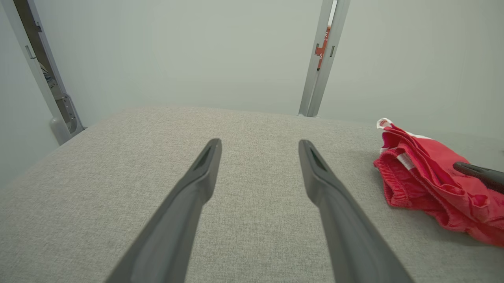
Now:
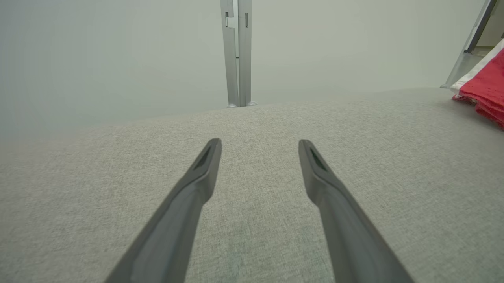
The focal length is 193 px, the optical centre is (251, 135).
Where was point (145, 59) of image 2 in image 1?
[248, 68]
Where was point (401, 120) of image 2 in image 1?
hidden
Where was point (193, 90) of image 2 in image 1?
[274, 97]
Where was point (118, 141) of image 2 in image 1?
[245, 121]
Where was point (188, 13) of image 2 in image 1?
[288, 40]
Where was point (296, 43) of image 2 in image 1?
[370, 74]
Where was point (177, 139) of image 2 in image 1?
[282, 128]
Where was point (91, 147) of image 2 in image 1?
[231, 121]
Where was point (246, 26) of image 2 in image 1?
[330, 56]
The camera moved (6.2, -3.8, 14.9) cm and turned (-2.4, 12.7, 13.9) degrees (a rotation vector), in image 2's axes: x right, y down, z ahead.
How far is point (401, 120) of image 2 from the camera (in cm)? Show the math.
In image 1: hidden, so can't triangulate
Depth ≈ 28.4 cm
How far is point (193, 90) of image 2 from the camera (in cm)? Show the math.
In image 1: (274, 97)
Lens distortion: small
Corrected for the turn = (274, 97) rotated by (2.4, -12.7, -13.9) degrees = (221, 89)
Parallax in x = 221 - 193 = 28 px
Pixels from centre = 221 - 251 = -30 px
Depth = (focal length · move right - pixels from centre · move ahead) / parallax = (193 · 6.2 - (-30) · 14.9) / 28 = (1196.6 - (-447)) / 28 = 1643.6 / 28 = 58.7 cm
